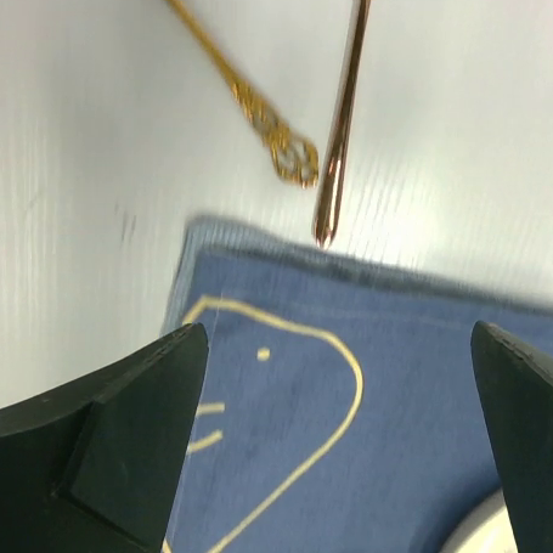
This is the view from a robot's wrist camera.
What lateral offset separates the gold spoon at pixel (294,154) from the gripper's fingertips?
left: 2.0 centimeters

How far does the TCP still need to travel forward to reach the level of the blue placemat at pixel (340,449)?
2.1 centimeters

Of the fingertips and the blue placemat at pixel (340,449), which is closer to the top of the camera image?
the fingertips

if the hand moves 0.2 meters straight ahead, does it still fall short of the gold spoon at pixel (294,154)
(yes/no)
no

